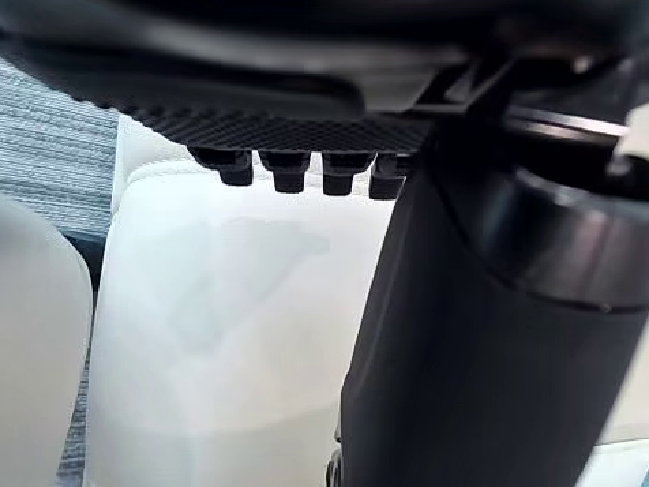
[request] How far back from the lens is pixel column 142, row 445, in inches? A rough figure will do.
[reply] Approximately 9 inches.
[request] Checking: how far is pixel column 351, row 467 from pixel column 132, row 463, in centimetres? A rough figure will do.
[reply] ~21 centimetres
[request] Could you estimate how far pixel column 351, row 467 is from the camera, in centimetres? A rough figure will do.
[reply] 7 centimetres, roughly.
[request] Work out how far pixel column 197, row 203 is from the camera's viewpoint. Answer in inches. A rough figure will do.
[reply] Pixel column 197, row 203 sits about 9 inches away.
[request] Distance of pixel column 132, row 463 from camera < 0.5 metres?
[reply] Yes.
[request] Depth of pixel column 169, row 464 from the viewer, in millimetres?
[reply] It's 218 millimetres away.
